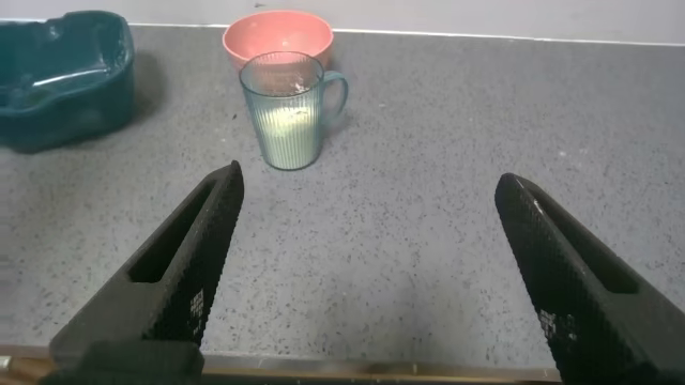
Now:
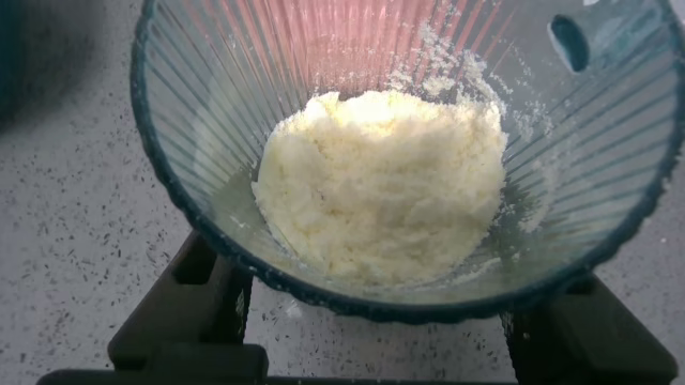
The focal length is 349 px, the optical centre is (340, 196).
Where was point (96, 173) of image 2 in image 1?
[173, 134]
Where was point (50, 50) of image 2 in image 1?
[144, 96]
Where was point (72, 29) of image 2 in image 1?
[152, 87]
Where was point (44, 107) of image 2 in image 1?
[145, 115]
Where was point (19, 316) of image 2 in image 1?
[147, 185]
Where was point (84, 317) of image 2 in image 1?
[176, 182]
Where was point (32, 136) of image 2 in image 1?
[141, 126]
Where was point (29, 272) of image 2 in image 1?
[149, 170]
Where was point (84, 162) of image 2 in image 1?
[167, 131]
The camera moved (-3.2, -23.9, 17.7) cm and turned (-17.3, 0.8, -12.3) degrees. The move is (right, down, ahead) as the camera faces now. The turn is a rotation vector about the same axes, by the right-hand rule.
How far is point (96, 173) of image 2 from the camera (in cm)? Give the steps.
In image 1: (173, 134)
Lens distortion: small
Corrected for the turn = (173, 134) rotated by (17.3, -0.8, 12.3) degrees = (177, -26)
Parallax in y = -26 − 173 = -199 px
Pixels from centre = -26 − 196 = -222 px
Depth = (focal length × move down − pixels from centre × move ahead) / parallax = (349 × (-23.9) − (-222) × 17.7) / (-199) = (-8341.1 − (-3929.4)) / (-199) = -4411.7 / (-199) = 22.2 cm
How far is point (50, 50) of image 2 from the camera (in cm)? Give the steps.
In image 1: (144, 96)
Lens distortion: small
Corrected for the turn = (144, 96) rotated by (17.3, -0.8, 12.3) degrees = (146, -85)
Parallax in y = -85 − 50 = -135 px
Pixels from centre = -85 − 196 = -281 px
Depth = (focal length × move down − pixels from centre × move ahead) / parallax = (349 × (-23.9) − (-281) × 17.7) / (-135) = (-8341.1 − (-4973.7)) / (-135) = -3367.4 / (-135) = 24.9 cm
